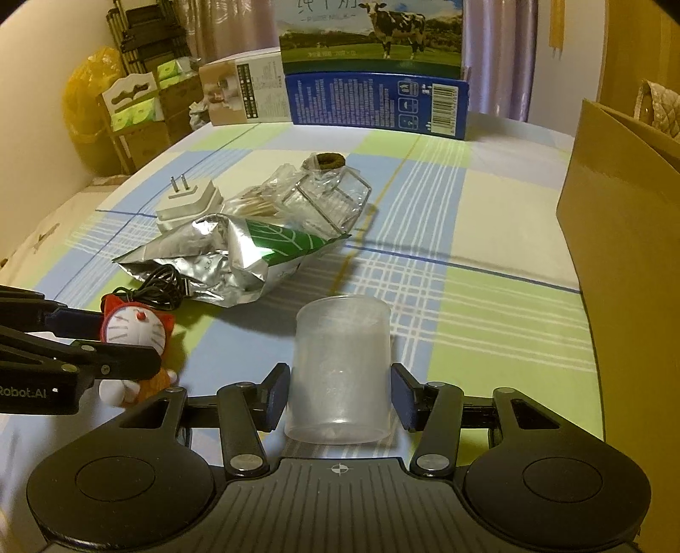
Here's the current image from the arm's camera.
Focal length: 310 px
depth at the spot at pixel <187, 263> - 20.8 centimetres
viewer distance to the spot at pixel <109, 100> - 93.0 centimetres
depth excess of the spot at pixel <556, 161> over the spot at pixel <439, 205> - 7.3 centimetres
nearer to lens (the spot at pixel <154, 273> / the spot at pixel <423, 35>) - the spot at pixel <154, 273>
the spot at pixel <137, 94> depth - 105.3 centimetres
